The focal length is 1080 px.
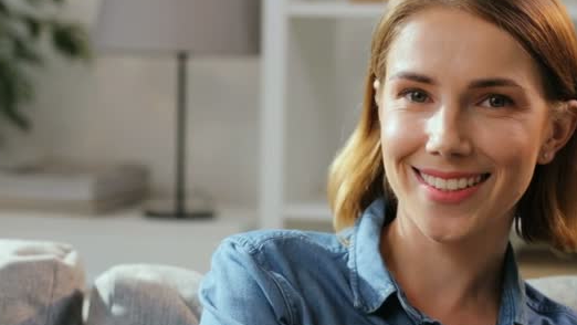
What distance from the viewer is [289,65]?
243 centimetres

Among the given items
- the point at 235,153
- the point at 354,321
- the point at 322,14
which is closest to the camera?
the point at 354,321

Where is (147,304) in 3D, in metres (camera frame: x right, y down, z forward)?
(-0.17, 0.17, 1.30)

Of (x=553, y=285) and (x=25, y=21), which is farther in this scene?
(x=25, y=21)

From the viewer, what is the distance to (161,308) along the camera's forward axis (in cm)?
129

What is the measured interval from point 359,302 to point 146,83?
72.8 inches

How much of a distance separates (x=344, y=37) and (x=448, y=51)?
67.4 inches

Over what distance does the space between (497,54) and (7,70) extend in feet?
6.17

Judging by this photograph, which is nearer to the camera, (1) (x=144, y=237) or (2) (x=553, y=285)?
(2) (x=553, y=285)

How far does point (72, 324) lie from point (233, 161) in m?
1.62

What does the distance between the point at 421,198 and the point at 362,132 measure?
0.60 feet

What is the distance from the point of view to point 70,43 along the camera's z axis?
2.77 meters

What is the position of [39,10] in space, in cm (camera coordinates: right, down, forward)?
(-68, -41, 295)

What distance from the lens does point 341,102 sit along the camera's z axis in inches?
112

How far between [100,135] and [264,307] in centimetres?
195

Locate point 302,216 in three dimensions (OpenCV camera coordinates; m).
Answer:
(0.03, 0.12, 2.43)

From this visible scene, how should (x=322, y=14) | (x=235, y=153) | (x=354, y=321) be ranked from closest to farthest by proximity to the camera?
1. (x=354, y=321)
2. (x=322, y=14)
3. (x=235, y=153)

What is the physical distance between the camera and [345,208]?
4.51ft

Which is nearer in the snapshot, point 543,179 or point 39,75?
point 543,179

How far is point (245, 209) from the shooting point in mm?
2822

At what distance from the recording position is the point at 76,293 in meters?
1.35

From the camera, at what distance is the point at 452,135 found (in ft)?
3.69

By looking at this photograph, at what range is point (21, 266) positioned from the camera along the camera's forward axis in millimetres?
1316
